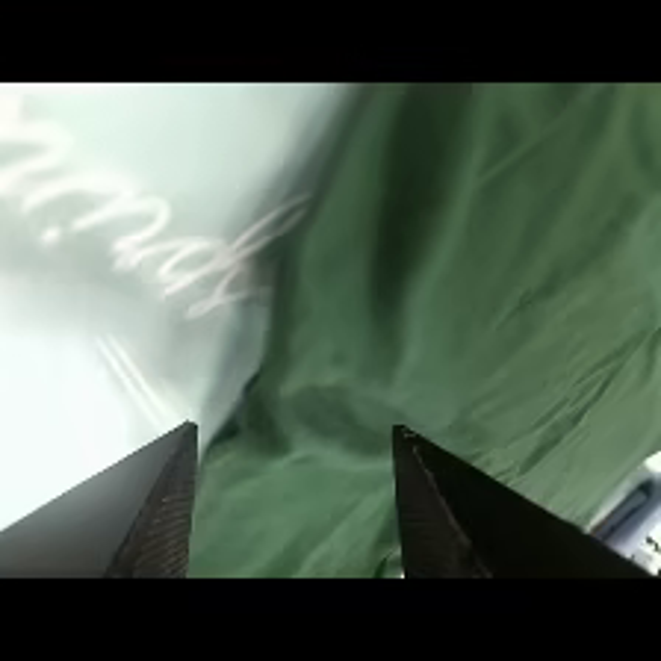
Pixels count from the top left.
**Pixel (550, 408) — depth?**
440 mm

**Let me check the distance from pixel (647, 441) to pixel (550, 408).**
289 mm

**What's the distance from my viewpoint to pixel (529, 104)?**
233 mm

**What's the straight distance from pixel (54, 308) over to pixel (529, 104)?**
164 mm

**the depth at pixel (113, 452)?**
208 mm

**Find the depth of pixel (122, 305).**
175 mm

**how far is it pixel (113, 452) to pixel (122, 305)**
54 mm

